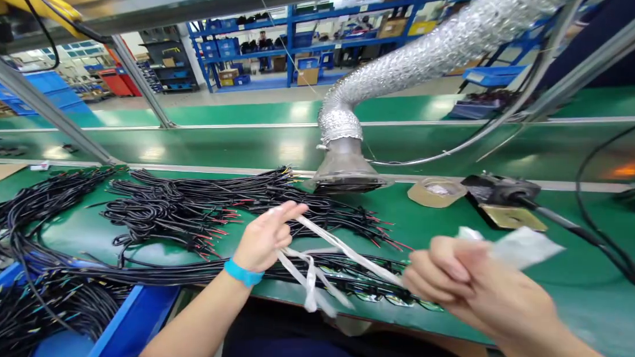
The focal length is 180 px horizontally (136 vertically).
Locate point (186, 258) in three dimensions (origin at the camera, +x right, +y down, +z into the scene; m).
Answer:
(-0.304, 0.255, 0.348)

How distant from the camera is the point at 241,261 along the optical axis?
0.21m

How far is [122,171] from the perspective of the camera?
0.48 metres

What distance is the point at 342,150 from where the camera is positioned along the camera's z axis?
1.461 ft

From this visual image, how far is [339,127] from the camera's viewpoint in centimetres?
45.4

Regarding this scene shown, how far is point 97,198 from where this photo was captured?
1.227 feet

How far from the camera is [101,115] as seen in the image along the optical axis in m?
4.05

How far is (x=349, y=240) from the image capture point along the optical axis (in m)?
0.41

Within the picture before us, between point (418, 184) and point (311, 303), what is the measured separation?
0.43 m

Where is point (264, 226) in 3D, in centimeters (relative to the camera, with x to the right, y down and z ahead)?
(-7.2, 8.9, 24.1)

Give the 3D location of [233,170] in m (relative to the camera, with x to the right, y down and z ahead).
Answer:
(-0.321, -0.044, 0.660)

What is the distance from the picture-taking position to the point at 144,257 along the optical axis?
293mm

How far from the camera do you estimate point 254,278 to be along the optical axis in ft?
0.72
